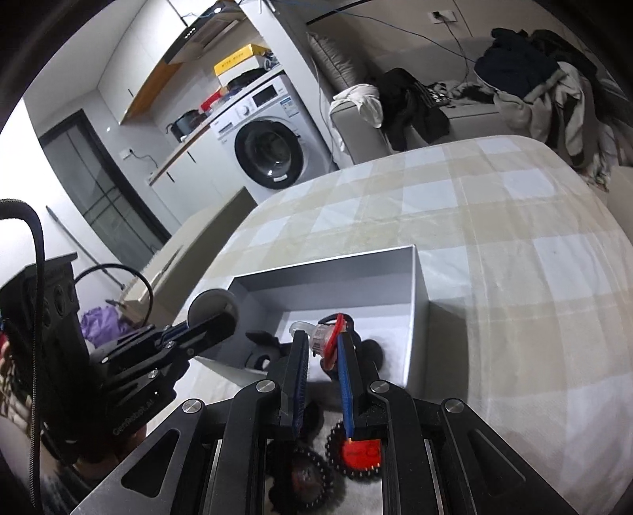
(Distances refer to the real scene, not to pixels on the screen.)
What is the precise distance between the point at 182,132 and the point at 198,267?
1.627m

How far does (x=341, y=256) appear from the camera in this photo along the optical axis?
18.7cm

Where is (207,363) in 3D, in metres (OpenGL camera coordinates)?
(-0.101, -0.077, -0.186)

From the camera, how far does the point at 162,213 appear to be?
2.039 metres

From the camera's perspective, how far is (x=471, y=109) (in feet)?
2.378

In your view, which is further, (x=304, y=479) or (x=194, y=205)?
(x=194, y=205)

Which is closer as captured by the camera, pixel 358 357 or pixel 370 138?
pixel 358 357

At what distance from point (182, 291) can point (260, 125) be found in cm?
108.8

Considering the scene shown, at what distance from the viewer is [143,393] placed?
0.085m

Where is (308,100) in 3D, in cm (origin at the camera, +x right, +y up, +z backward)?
(-7.7, 92.3, -104.6)

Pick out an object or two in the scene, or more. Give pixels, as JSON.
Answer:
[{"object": "open grey box", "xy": [419, 285]}]

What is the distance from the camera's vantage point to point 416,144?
863mm

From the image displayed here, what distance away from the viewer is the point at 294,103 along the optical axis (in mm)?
1042

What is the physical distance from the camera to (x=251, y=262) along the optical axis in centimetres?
39.4

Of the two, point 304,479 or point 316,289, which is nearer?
point 304,479

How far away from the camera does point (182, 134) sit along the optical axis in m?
1.428

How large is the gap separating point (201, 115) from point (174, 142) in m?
0.880

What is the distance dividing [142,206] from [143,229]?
0.230m
